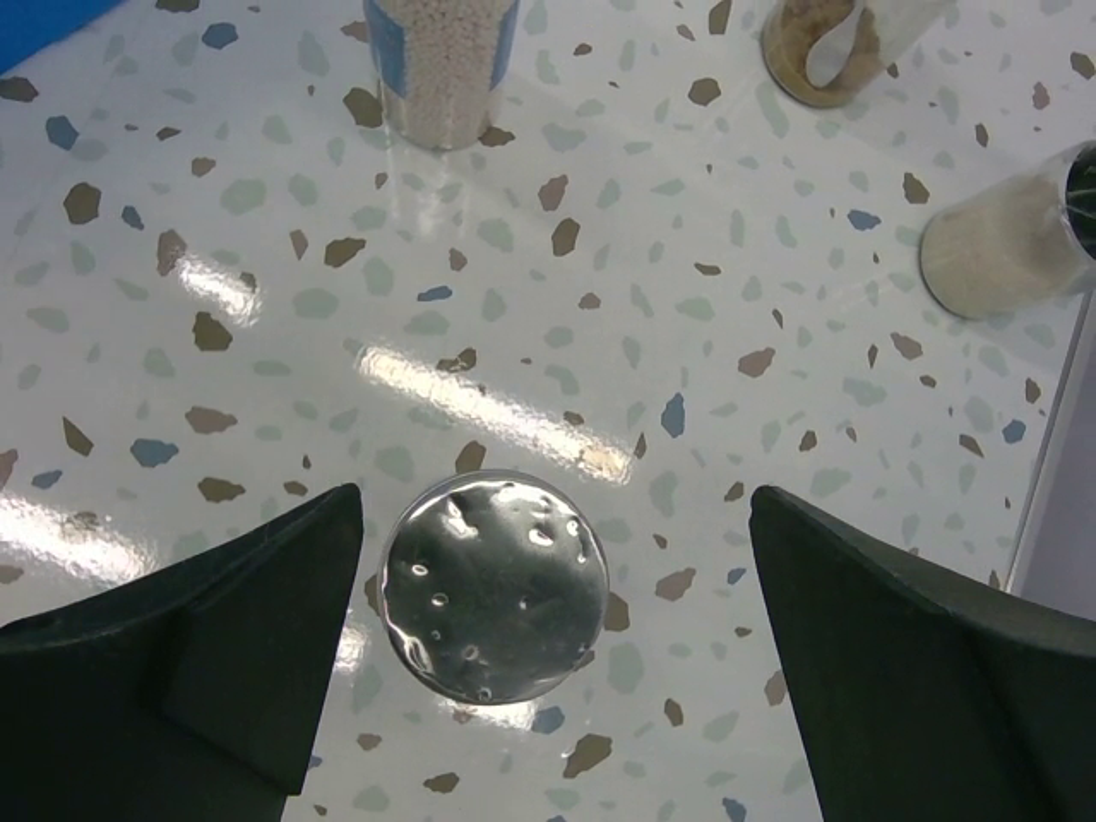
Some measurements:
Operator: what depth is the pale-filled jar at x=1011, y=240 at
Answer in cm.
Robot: Maybe 31.3 cm.
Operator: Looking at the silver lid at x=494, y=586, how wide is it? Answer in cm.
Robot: 5.6 cm, roughly.
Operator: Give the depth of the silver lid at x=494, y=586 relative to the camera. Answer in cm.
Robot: The camera is 16.4 cm from the silver lid at x=494, y=586.
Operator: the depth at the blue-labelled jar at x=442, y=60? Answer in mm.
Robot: About 252 mm from the camera.
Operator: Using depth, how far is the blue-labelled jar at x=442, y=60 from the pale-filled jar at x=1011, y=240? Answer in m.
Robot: Around 0.268 m, point to point.
